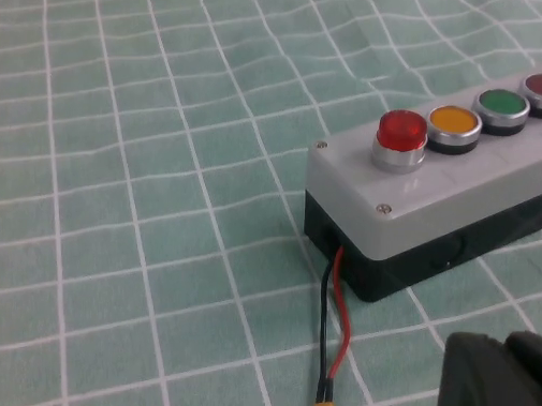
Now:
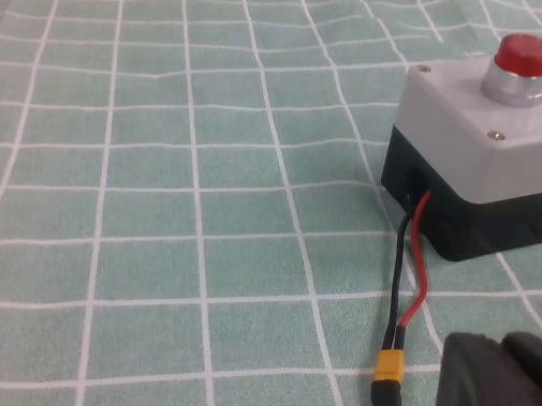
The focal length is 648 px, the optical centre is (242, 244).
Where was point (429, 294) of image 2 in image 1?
[352, 339]
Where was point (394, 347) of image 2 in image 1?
[325, 400]
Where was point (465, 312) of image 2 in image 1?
[382, 351]
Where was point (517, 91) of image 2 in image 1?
[400, 162]
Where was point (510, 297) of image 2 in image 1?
[420, 329]
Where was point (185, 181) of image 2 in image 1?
[132, 261]
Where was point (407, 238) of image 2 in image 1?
[330, 287]
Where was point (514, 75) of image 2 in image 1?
[394, 151]
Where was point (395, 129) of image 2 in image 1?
[307, 192]
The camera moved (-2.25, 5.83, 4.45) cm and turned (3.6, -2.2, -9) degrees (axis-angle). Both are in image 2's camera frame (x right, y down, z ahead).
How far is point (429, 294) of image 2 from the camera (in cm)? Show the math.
In image 1: (352, 339)
Lens distortion: small
With the camera's turn undone = (352, 339) rotated by (-3.6, 2.2, 9) degrees = (359, 400)
Disparity in y = 400 − 294 = 106 px
Pixels from centre = 400 − 244 = 156 px
Depth = (focal length × move down − pixels from centre × move ahead) / disparity = (648 × 5.83 − 156 × 4.45) / 106 = (3777.84 − 694.2) / 106 = 3083.64 / 106 = 29.1 cm
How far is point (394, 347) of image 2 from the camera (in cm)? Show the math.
In image 1: (325, 400)
Lens distortion: small
With the camera's turn undone = (325, 400) rotated by (-3.6, 2.2, 9) degrees = (323, 458)
Disparity in y = 458 − 347 = 111 px
Pixels from centre = 458 − 244 = 214 px
Depth = (focal length × move down − pixels from centre × move ahead) / disparity = (648 × 5.83 − 214 × 4.45) / 111 = (3777.84 − 952.3) / 111 = 2825.54 / 111 = 25.5 cm
